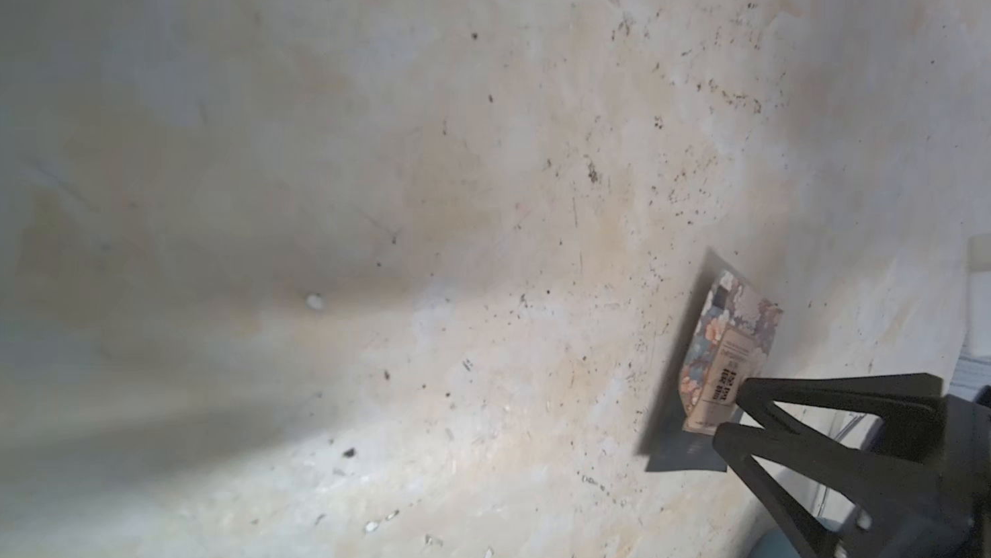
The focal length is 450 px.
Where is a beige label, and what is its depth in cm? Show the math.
Pixel: (734, 363)
Opposite edges: (703, 433), (748, 335)
Size in pixels = sqrt((748 - 703)**2 + (433 - 335)**2) = 108 px
Actual size ~ 4.9 cm
Depth = focal length * actual size / size in pixels = 450 * 4.9 / 108 = 20.4 cm
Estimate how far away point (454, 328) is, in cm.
13.0
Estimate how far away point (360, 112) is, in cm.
10.2
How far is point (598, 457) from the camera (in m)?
0.184
